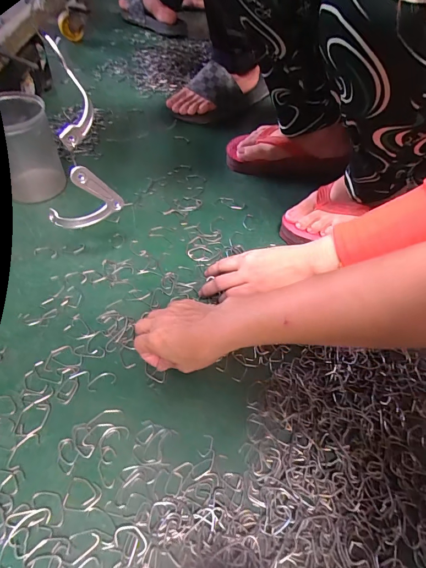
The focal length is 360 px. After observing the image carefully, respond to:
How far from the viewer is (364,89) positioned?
1.081ft

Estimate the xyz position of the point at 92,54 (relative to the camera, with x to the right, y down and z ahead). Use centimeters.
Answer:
(-30.9, -58.8, 92.0)

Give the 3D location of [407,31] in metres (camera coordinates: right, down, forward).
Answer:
(0.144, -0.187, 0.266)

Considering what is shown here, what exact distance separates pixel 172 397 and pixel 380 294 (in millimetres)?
244

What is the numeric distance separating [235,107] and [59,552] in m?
0.776

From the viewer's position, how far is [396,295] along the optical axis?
25.7cm

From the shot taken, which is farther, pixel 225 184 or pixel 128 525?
pixel 225 184

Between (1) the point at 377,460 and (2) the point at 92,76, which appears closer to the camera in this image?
(1) the point at 377,460

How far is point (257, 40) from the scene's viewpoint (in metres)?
0.491

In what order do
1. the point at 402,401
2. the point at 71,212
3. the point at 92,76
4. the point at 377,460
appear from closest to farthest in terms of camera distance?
the point at 377,460
the point at 402,401
the point at 71,212
the point at 92,76

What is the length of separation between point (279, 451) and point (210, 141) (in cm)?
59.5

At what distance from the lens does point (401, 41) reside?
0.270 meters

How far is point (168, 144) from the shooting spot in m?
0.703

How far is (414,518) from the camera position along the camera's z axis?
32.8 cm

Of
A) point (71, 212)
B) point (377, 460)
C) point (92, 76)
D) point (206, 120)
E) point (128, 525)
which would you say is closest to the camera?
point (128, 525)

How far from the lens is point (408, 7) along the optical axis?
0.842 feet

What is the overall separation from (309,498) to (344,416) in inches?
3.57

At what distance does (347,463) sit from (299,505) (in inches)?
2.50

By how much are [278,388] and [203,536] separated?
15.9 centimetres

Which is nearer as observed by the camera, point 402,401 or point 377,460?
point 377,460

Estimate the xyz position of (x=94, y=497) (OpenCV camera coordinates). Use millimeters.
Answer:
(-110, 198, 334)

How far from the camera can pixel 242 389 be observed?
0.407m

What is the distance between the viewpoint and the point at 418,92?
305 millimetres
